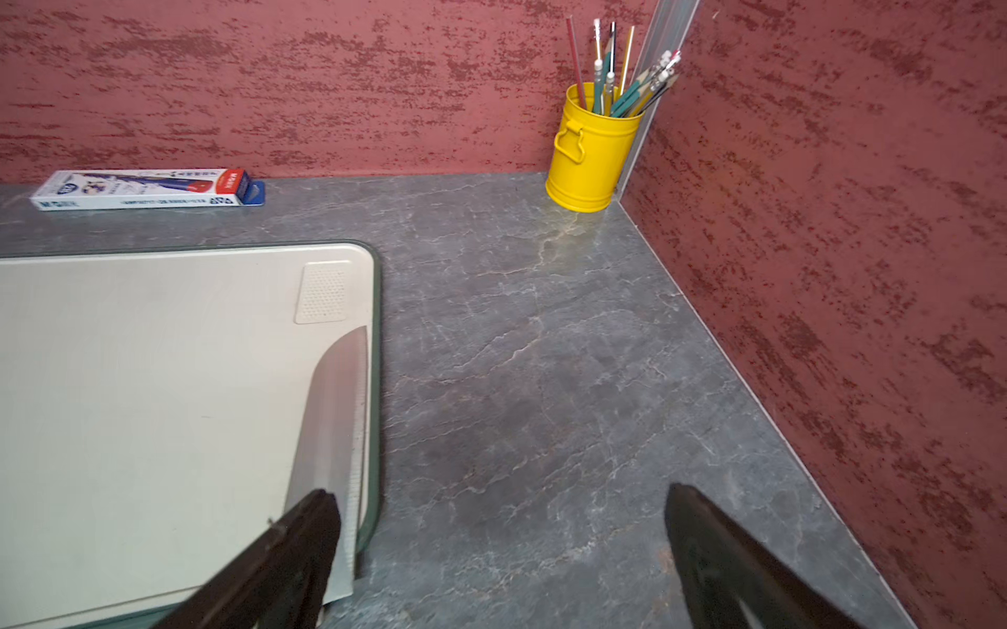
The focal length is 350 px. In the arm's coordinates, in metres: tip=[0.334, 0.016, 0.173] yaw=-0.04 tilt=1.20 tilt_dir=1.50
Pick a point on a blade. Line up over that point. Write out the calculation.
Blade: pixel (330, 444)
Spot straight below the gripper: (476, 589)
Gap right in the picture ≈ -0.108 m
Gap up in the picture ≈ 0.075 m
Picture right, in the arm's axes = (cos(yaw), sin(yaw)) = (cos(-0.04), sin(-0.04)) = (0.999, -0.040)
Picture up, in the arm's axes = (-sin(yaw), cos(yaw)) = (0.040, 0.999)
Move = gap right × picture right + gap up × picture up = -0.108 × (0.999, -0.040) + 0.075 × (0.040, 0.999) = (-0.105, 0.079) m
Target = tip + move = (0.334, 0.016) + (-0.105, 0.079) = (0.229, 0.095) m
Length of the move = √((-0.105)² + 0.079²) = 0.131 m
Lined up before the move (within 0.02 m)? 0.131 ≥ 0.02, so no
